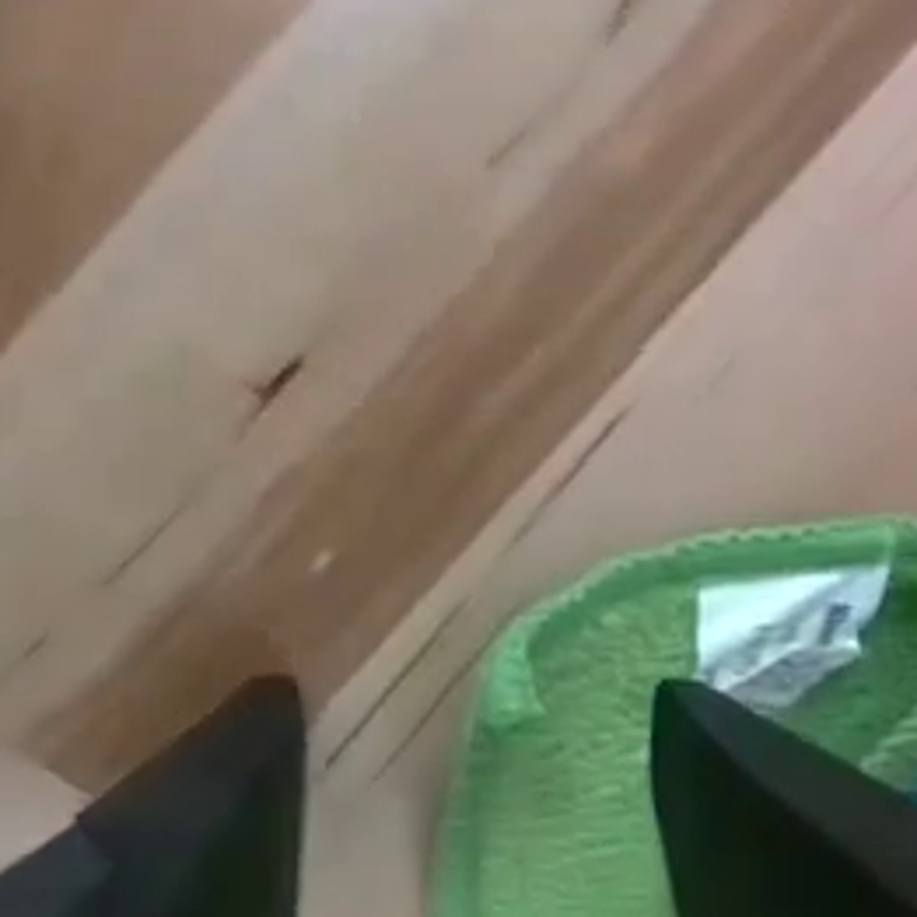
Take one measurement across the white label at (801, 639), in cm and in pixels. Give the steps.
Actual size ≈ 1.7 cm
Opposite edges: (699, 651), (859, 633)
Size in pixels = √((859 - 699)² + (651 - 633)²) = 161 px
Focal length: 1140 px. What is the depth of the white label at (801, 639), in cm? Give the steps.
Depth = focal length · actual size / size in pixels = 1140 · 1.7 / 161 = 12.0 cm
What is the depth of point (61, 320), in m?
0.107
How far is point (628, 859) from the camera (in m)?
0.129
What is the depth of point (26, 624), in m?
0.119
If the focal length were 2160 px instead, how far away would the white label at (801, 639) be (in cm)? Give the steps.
Depth = focal length · actual size / size in pixels = 2160 · 1.7 / 161 = 22.8 cm
